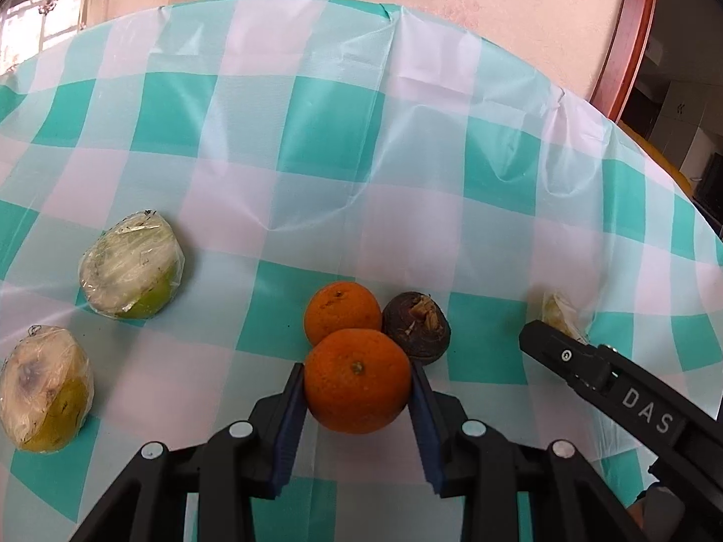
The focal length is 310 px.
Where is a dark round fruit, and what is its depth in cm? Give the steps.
Pixel: (414, 320)
Opposite edges: (391, 299), (444, 351)
Size in the image = sqrt((444 - 391)^2 + (351 - 299)^2) = 74 px
Physical size: about 3.9 cm
Distance = focal length * physical size / size in the image = 310 * 3.9 / 74 = 16.3 cm
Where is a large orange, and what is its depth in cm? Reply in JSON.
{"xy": [356, 372], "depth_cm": 9.8}
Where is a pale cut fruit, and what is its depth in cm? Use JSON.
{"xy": [131, 272], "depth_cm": 12.1}
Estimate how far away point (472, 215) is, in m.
0.174
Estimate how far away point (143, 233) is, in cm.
13.1
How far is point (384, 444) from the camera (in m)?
0.128
